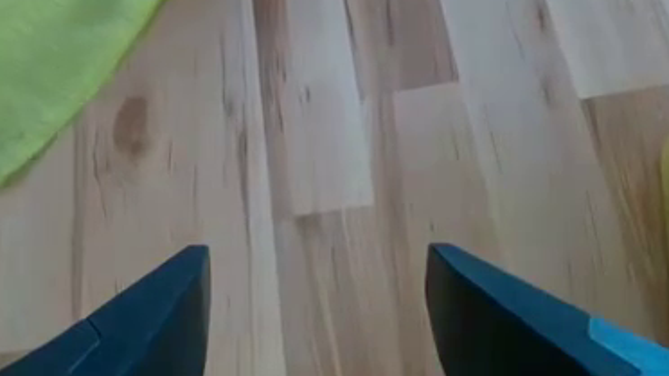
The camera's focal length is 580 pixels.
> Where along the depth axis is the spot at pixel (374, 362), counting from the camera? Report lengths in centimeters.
Approx. 22.4 cm
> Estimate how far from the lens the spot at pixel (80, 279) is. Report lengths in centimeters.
Approx. 24.7 cm
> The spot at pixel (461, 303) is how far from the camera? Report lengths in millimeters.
Approx. 93 mm
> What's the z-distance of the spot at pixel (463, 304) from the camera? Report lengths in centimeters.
Approx. 9.2 cm
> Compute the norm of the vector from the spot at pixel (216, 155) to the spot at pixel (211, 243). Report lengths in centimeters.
Approx. 4.1 cm
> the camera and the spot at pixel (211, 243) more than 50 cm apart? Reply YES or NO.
NO
